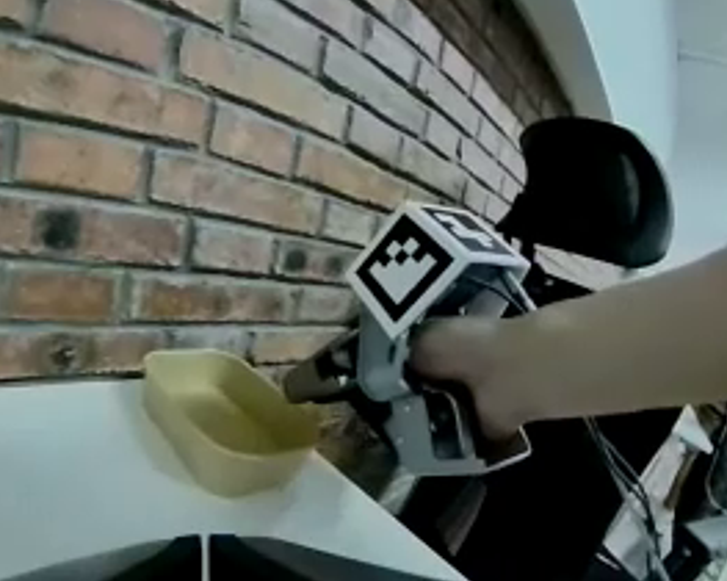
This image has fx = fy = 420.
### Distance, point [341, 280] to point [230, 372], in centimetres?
Straight line: 23.6 centimetres.

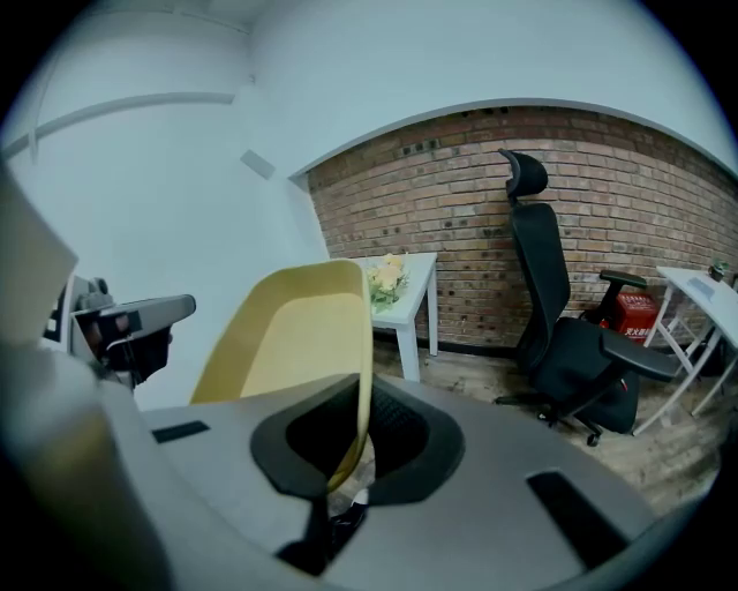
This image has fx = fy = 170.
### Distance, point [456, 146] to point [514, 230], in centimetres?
Straight line: 56.6 centimetres.

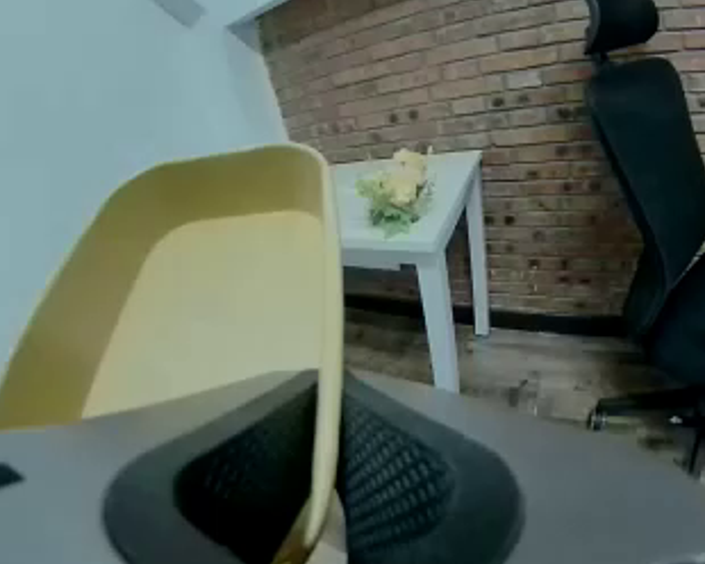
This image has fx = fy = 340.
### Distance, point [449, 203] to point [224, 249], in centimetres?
Straight line: 67.9 centimetres.

